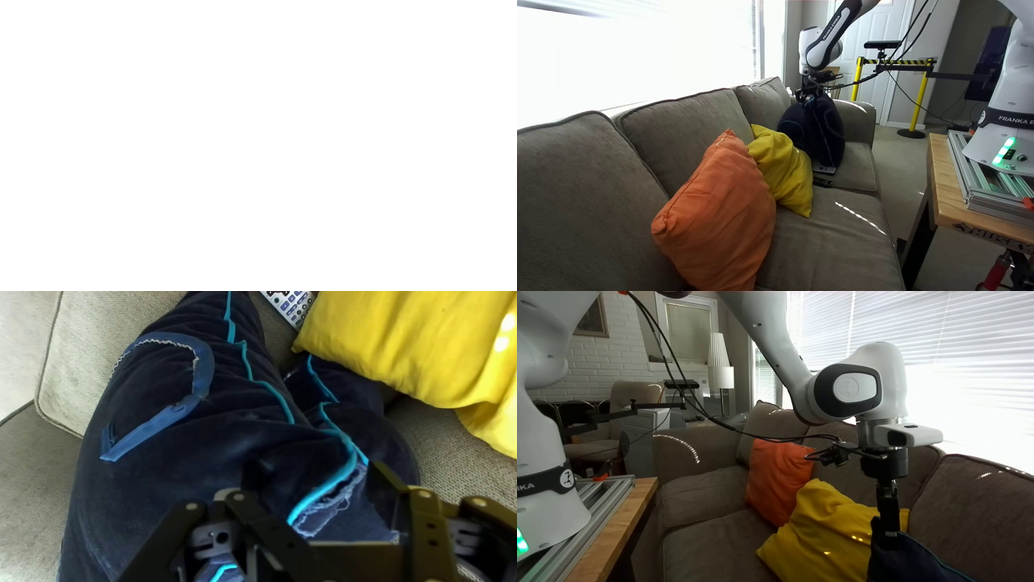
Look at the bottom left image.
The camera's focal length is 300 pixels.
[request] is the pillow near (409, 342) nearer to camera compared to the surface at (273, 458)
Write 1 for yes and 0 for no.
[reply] 0
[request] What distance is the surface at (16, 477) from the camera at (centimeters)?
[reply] 54.1 cm
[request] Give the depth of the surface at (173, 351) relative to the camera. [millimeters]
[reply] 263 mm
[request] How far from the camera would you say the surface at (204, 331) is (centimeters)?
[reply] 30.5 cm
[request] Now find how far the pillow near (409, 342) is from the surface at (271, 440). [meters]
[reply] 0.215 m
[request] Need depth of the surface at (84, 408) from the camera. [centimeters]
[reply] 56.9 cm
